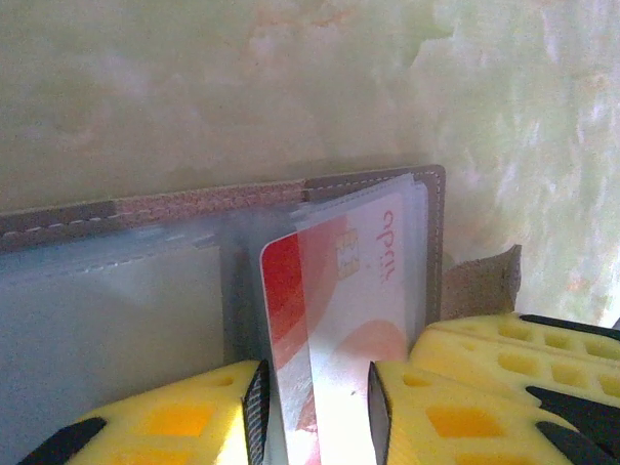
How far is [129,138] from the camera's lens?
7.6cm

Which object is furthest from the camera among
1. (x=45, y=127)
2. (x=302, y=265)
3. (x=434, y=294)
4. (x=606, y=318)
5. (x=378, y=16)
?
(x=606, y=318)

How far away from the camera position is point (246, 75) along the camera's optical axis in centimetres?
8.9

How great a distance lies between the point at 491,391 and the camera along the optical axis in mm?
103

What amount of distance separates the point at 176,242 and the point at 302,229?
0.028 meters

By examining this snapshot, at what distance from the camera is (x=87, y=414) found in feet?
0.226

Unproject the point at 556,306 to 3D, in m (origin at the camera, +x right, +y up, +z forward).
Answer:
(0.146, -0.044, 0.235)

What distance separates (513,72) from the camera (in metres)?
0.166

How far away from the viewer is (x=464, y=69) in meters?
0.143

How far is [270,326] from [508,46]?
0.494 ft

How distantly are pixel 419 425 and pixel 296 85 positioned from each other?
78mm

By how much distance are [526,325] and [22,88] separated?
0.481 ft

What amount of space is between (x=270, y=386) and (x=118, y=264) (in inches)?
1.76

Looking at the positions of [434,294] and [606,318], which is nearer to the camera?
[434,294]

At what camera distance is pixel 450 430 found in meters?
0.070

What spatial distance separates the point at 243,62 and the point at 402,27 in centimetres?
5.8

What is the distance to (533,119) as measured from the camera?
0.184 metres

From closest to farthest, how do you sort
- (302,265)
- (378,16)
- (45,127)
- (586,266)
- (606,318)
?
(45,127) → (302,265) → (378,16) → (586,266) → (606,318)

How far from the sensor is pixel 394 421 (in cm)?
6.9

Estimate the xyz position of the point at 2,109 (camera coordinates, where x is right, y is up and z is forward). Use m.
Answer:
(-0.049, 0.020, 0.064)

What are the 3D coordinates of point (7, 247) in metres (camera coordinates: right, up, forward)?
(-0.046, -0.002, 0.061)

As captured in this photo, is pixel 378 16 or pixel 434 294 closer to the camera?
pixel 378 16
